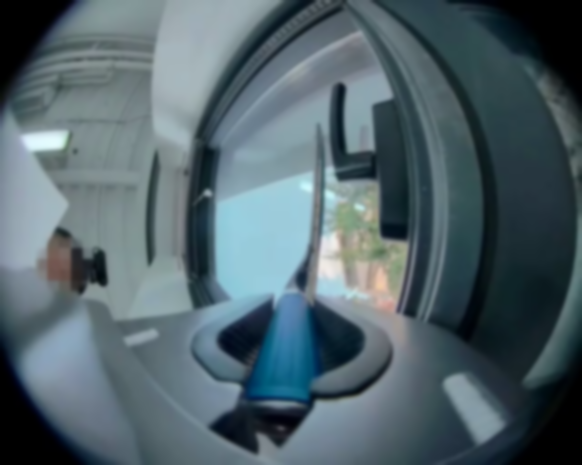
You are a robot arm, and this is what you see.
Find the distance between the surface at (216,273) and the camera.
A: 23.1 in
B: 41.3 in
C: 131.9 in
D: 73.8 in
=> A
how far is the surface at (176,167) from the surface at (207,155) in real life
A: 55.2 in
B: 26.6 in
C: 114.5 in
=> B
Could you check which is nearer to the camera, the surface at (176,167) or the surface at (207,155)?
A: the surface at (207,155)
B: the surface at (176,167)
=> A
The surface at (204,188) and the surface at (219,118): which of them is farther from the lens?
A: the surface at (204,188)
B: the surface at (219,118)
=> A
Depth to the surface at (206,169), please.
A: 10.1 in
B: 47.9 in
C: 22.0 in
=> C
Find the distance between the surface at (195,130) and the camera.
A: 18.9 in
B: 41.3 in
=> A
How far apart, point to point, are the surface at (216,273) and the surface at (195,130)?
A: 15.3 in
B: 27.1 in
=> B
